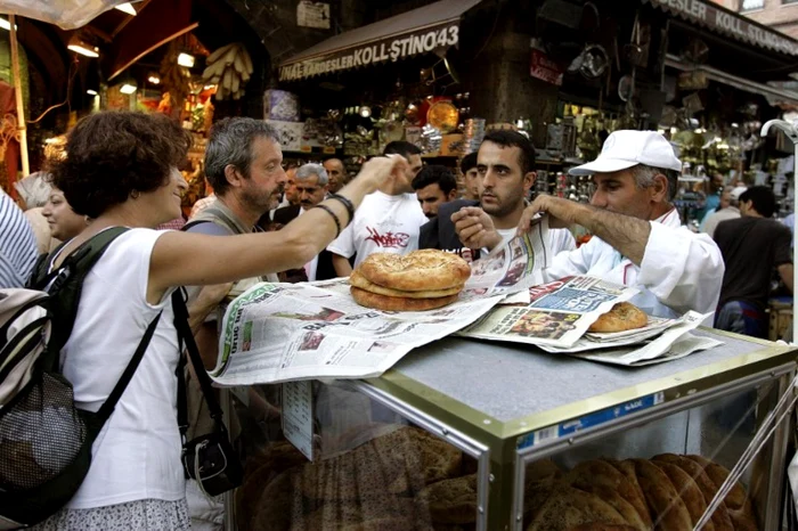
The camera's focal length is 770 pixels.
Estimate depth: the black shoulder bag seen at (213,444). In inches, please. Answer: It's about 59.8 inches away.
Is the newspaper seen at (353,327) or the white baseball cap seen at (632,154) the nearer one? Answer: The newspaper is closer to the camera.
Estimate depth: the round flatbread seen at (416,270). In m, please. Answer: 1.503 meters from the camera.
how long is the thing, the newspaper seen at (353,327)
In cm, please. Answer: It comes to about 66.6 centimeters.
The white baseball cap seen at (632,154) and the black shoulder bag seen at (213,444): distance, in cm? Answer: I'd say 124.0 centimeters.
